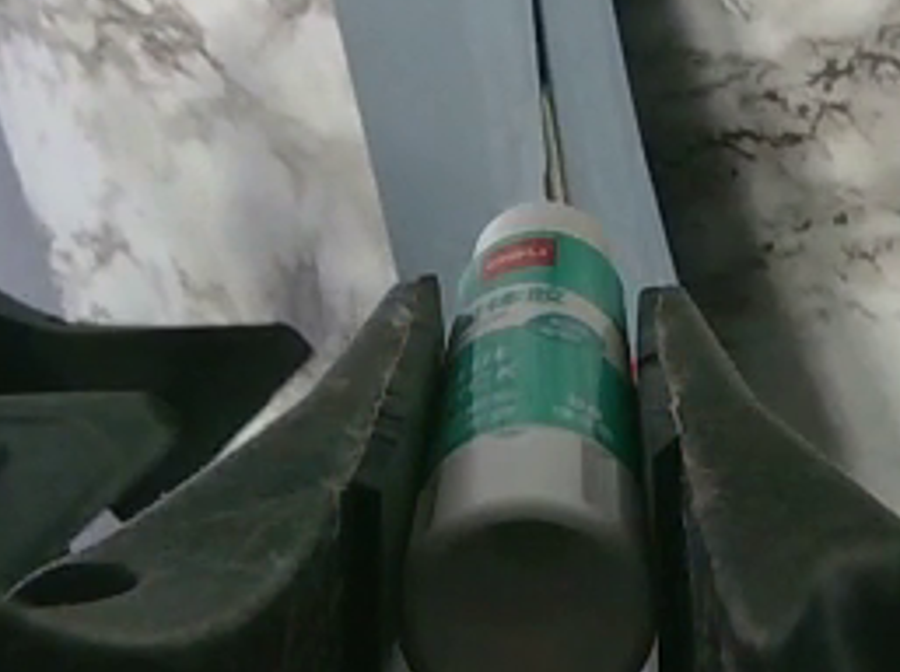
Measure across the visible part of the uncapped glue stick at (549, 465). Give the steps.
Physical size ≈ 1.6 cm
Edge pixels: (439, 465), (639, 465)
Size in the image = 639 - 439 = 200 px
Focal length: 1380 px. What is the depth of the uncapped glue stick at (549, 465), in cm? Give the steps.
Distance from the camera = focal length × physical size / size in the image = 1380 × 1.6 / 200 = 11.0 cm
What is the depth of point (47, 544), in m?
0.297
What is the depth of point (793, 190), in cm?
21.7
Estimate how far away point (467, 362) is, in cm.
12.6
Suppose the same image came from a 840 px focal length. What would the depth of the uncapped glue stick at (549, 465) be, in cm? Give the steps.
Distance from the camera = focal length × physical size / size in the image = 840 × 1.6 / 200 = 6.7 cm
